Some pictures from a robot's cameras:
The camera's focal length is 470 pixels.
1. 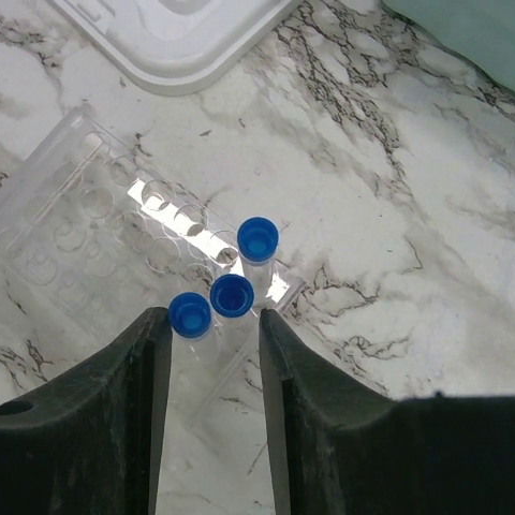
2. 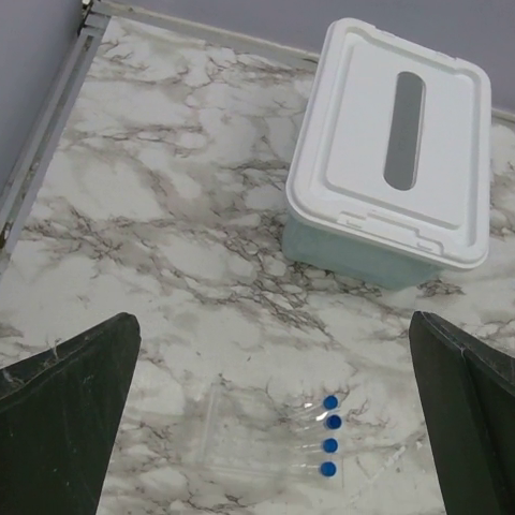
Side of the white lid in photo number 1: left.
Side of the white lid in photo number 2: right.
